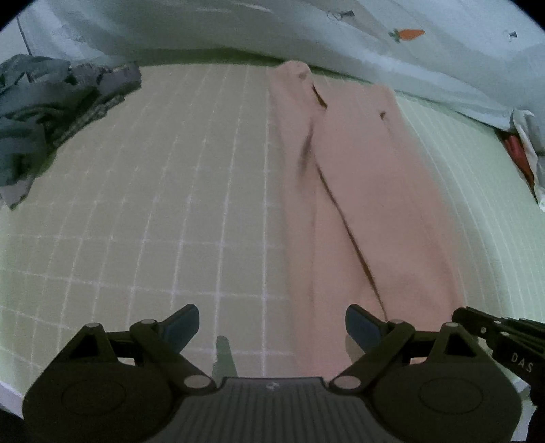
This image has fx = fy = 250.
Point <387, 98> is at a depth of 37.4 centimetres.
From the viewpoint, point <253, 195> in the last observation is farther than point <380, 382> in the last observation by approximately 19.2 centimetres.
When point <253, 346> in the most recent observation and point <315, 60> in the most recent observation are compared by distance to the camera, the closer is point <253, 346> in the most recent observation.
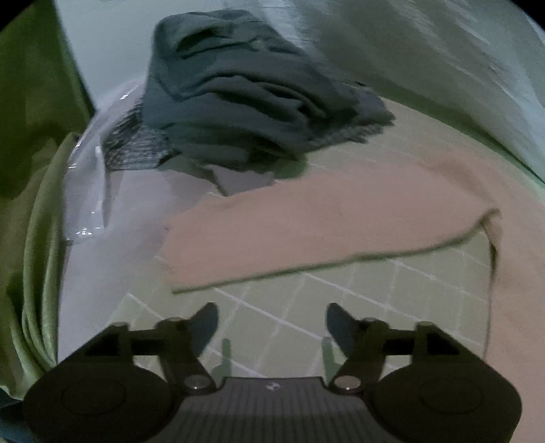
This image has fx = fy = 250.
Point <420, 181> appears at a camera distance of 27.5 centimetres.
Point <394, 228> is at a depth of 23.6 centimetres.
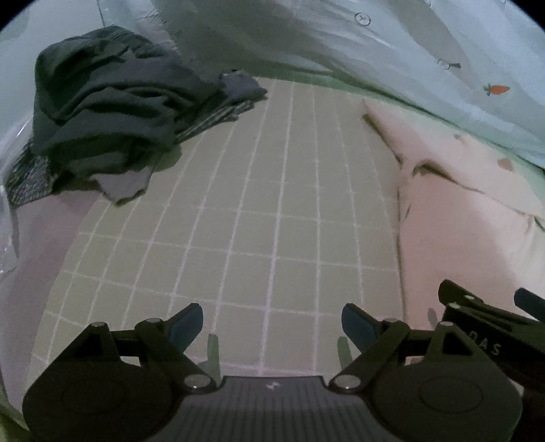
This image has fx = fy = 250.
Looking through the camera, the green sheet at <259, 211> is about 24.1 centimetres away.
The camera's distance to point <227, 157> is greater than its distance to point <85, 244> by 7.4 centimetres.
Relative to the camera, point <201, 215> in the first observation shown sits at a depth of 23.1 centimetres.
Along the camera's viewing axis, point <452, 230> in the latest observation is 24.5 centimetres out.
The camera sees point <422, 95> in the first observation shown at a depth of 42.4 centimetres.
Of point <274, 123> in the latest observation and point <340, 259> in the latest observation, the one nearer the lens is point <340, 259> in the latest observation.
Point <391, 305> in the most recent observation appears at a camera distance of 19.6 centimetres.
